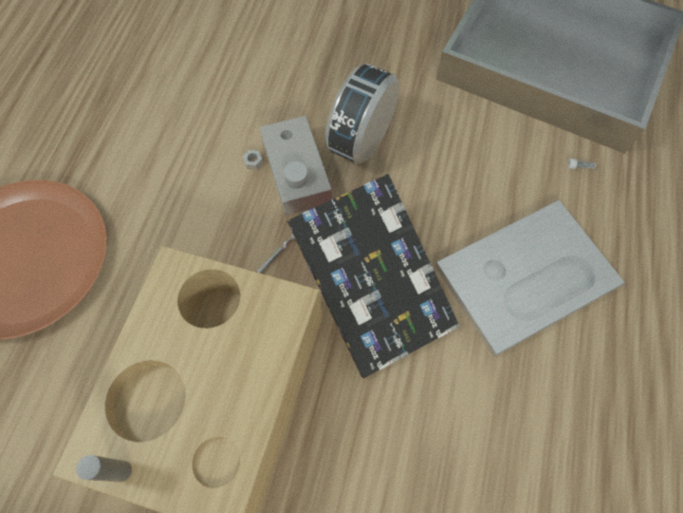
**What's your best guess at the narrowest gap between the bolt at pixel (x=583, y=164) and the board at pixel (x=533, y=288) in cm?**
About 4 centimetres.

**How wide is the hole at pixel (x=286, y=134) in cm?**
About 1 centimetre.

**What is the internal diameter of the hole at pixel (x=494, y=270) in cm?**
About 2 centimetres.

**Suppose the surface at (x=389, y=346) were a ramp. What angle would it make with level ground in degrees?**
About 24°.

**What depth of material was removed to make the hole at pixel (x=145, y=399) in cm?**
About 2 centimetres.

